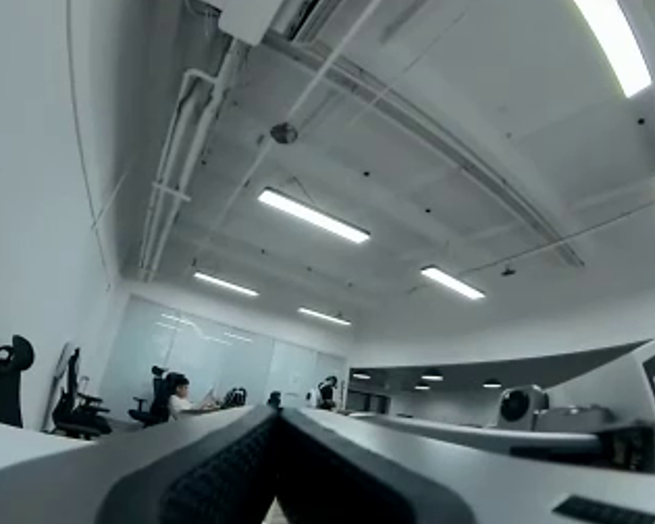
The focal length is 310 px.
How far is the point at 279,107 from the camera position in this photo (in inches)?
111.18

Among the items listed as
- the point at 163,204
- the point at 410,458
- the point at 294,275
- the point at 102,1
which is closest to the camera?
the point at 410,458

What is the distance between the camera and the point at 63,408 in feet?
7.92

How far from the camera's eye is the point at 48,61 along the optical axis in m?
0.72

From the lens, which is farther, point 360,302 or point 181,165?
point 360,302

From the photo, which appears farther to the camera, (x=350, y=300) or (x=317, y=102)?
(x=350, y=300)

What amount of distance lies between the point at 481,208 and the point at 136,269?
204.85 inches

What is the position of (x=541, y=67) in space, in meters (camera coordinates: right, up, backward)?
(1.666, 1.445, -1.962)

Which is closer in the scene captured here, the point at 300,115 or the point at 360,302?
the point at 300,115

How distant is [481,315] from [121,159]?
5.56 meters

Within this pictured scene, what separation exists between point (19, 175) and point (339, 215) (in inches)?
146.49

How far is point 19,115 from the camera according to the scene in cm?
70.7

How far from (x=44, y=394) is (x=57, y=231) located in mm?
1953

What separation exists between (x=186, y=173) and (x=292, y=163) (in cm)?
132.5

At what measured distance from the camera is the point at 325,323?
5.81m

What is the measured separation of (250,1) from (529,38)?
6.227 feet

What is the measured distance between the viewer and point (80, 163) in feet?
4.71

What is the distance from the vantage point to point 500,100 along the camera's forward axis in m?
2.32

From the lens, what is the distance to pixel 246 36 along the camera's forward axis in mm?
1460

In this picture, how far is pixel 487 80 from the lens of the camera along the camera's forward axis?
2.17 meters

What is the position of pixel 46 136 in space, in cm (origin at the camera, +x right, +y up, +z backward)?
(-117.7, 55.1, -95.8)

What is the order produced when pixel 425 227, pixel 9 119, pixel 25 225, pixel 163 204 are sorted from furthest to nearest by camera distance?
1. pixel 425 227
2. pixel 163 204
3. pixel 25 225
4. pixel 9 119

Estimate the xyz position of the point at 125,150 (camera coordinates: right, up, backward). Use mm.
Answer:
(-1733, 989, -2286)
